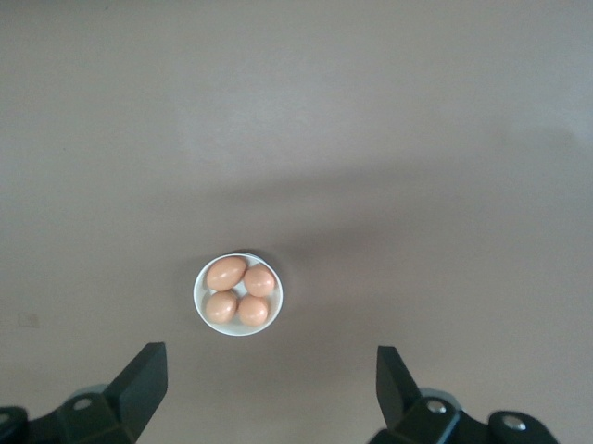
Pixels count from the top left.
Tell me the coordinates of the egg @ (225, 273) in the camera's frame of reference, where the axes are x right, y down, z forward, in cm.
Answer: (-9.9, 6.8, 48.6)
